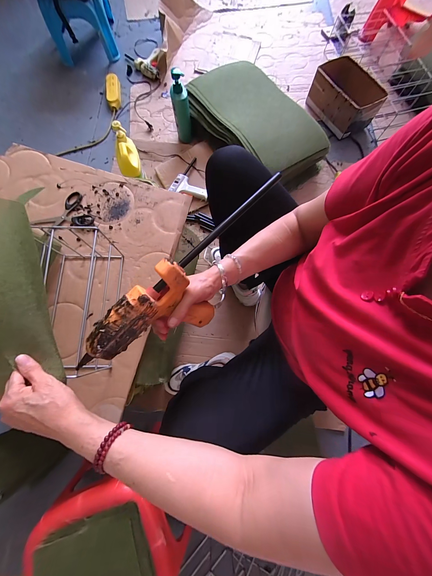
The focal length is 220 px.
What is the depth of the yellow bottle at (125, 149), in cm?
75.7
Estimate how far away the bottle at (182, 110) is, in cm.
89.8
